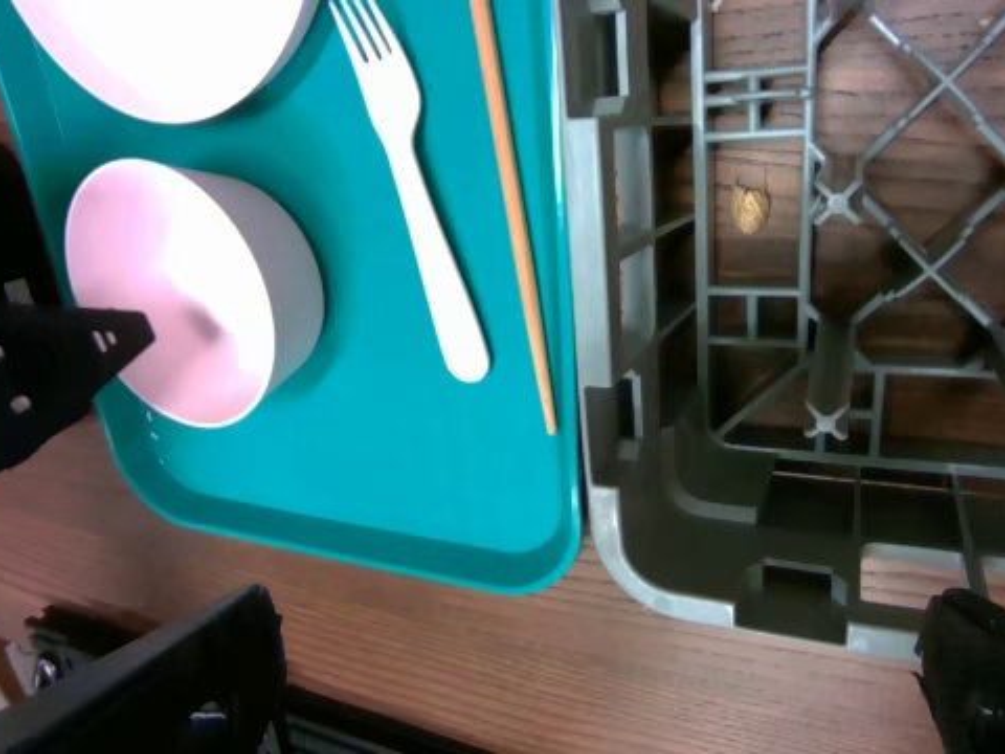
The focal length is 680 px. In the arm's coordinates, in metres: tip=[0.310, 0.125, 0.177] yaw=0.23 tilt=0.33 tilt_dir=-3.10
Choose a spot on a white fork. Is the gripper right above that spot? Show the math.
White fork: at (386, 76)
Going straight down, the gripper lands at: (753, 315)
Gap right in the image: about -0.152 m
Gap up in the image: about 0.080 m
Image right, in the arm's axes = (cos(yaw), sin(yaw)) = (cos(0.23), sin(0.23)) = (0.974, 0.228)
Image up, in the arm's axes = (-sin(yaw), cos(yaw)) = (-0.228, 0.974)
Move = gap right * image right + gap up * image up = -0.152 * (0.974, 0.228) + 0.080 * (-0.228, 0.974) = (-0.166, 0.043) m
New position = tip + move = (0.310, 0.125) + (-0.166, 0.043) = (0.144, 0.168) m
Distance to move = sqrt((-0.166)^2 + 0.043^2) = 0.171 m
Lined up (within 0.02 m)? 0.171 >= 0.02, so no
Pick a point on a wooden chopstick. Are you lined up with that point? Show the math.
Wooden chopstick: at (520, 264)
Going straight down, the gripper lands at: (753, 315)
Gap right in the image: about -0.097 m
Gap up in the image: about 0.008 m
Image right, in the arm's axes = (cos(yaw), sin(yaw)) = (cos(0.23), sin(0.23)) = (0.974, 0.228)
Image up, in the arm's axes = (-sin(yaw), cos(yaw)) = (-0.228, 0.974)
Move = gap right * image right + gap up * image up = -0.097 * (0.974, 0.228) + 0.008 * (-0.228, 0.974) = (-0.096, -0.014) m
New position = tip + move = (0.310, 0.125) + (-0.096, -0.014) = (0.214, 0.111) m
Distance to move = sqrt((-0.096)^2 + (-0.014)^2) = 0.097 m
Lined up (within 0.02 m)? 0.097 >= 0.02, so no
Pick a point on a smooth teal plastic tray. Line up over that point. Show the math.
Smooth teal plastic tray: at (390, 470)
Going straight down, the gripper lands at: (753, 315)
Gap right in the image: about -0.177 m
Gap up in the image: about -0.105 m
Image right, in the arm's axes = (cos(yaw), sin(yaw)) = (cos(0.23), sin(0.23)) = (0.974, 0.228)
Image up, in the arm's axes = (-sin(yaw), cos(yaw)) = (-0.228, 0.974)
Move = gap right * image right + gap up * image up = -0.177 * (0.974, 0.228) + (-0.105) * (-0.228, 0.974) = (-0.148, -0.143) m
New position = tip + move = (0.310, 0.125) + (-0.148, -0.143) = (0.162, -0.018) m
Distance to move = sqrt((-0.148)^2 + (-0.143)^2) = 0.206 m
Lined up before moving (within 0.02 m)? 0.206 >= 0.02, so no
